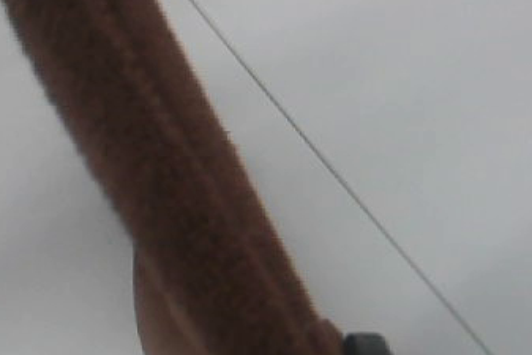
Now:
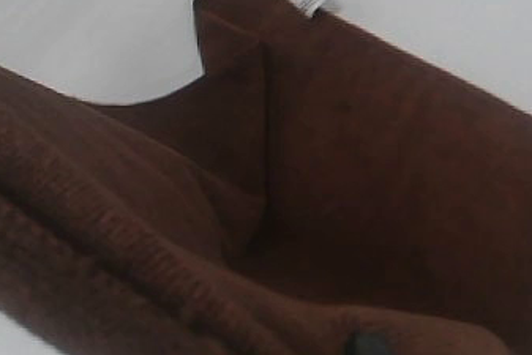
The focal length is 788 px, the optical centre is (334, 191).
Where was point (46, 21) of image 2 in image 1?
out of view
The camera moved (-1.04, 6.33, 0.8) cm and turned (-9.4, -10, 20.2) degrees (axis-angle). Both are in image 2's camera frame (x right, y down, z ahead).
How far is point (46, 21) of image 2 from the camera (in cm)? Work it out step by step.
Same point in image 1: out of view, so can't triangulate
Depth ≈ 57.3 cm
